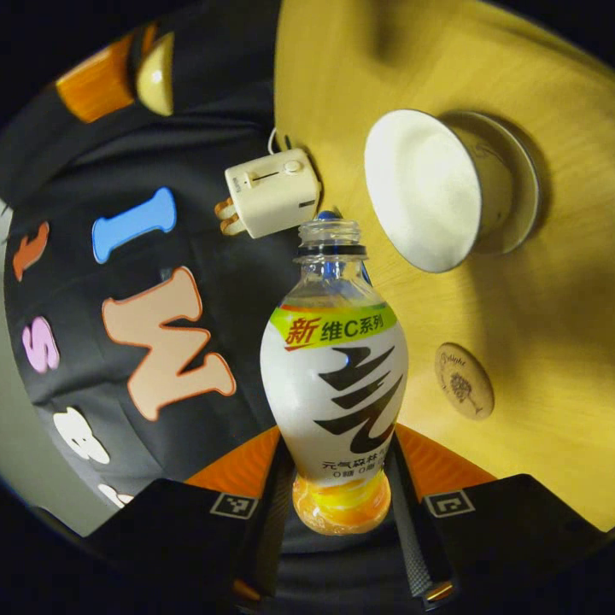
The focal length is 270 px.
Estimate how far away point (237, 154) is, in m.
0.632
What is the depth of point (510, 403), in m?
0.179
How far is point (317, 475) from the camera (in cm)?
9.4
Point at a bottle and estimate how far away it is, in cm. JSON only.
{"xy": [333, 348], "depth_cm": 8.0}
